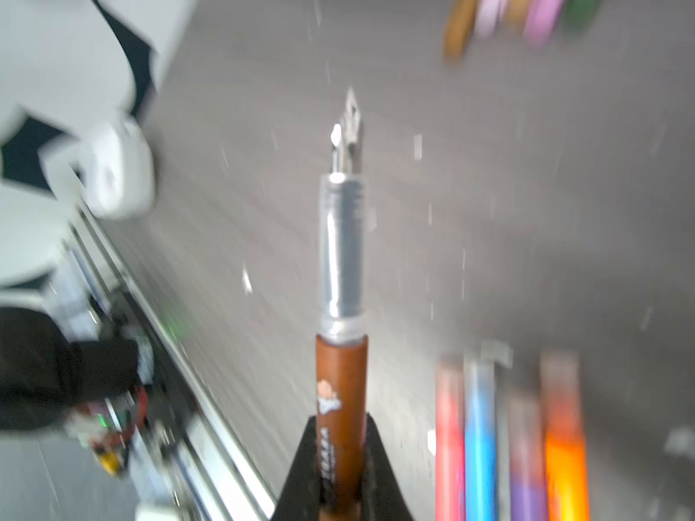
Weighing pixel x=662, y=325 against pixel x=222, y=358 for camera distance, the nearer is pixel x=662, y=325.
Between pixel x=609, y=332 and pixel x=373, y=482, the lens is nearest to pixel x=373, y=482.
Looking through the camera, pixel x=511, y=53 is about 19.1 centimetres away.
